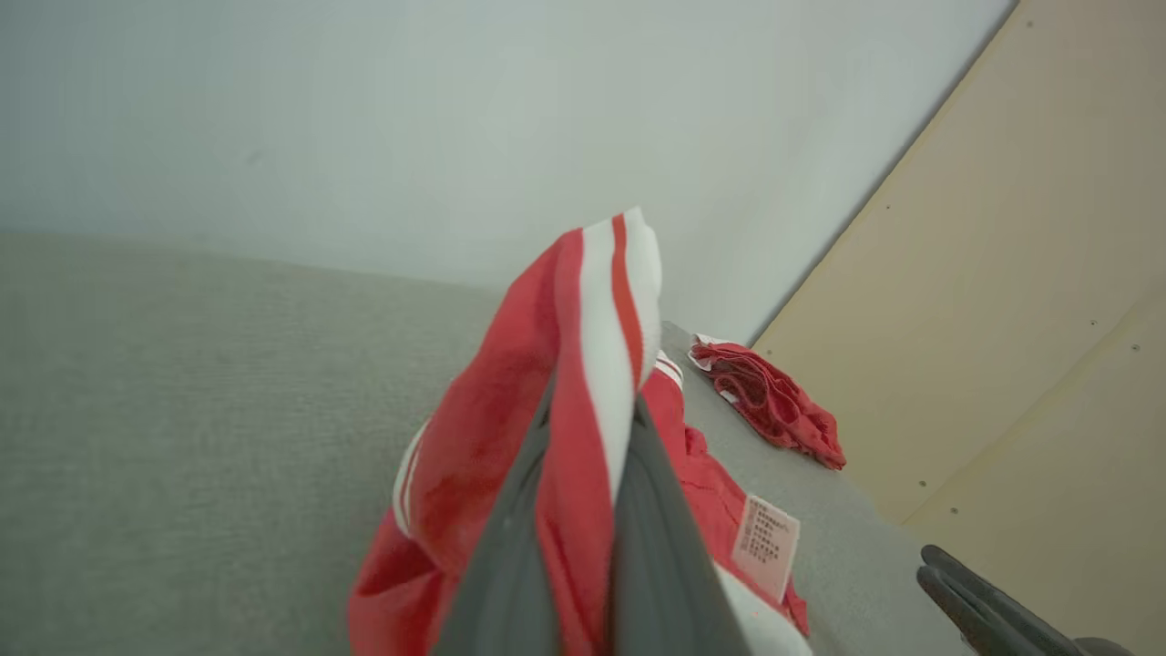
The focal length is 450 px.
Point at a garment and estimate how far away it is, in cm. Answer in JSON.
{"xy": [795, 425], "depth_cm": 39.2}
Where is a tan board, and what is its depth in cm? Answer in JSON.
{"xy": [997, 251], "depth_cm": 78.6}
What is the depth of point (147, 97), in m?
0.317
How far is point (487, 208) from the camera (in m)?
0.547
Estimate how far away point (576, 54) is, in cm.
49.0
